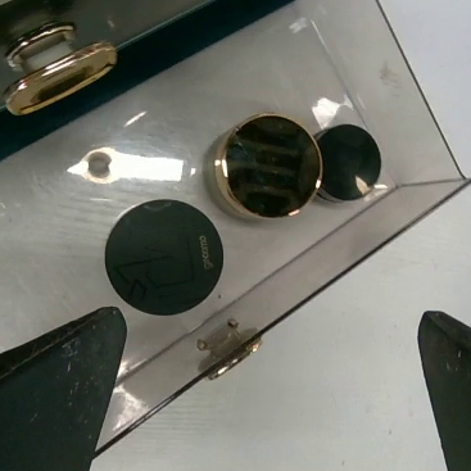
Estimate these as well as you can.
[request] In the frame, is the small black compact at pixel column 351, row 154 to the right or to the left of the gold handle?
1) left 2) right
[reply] 2
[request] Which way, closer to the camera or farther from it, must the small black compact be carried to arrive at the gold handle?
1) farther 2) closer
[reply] 2
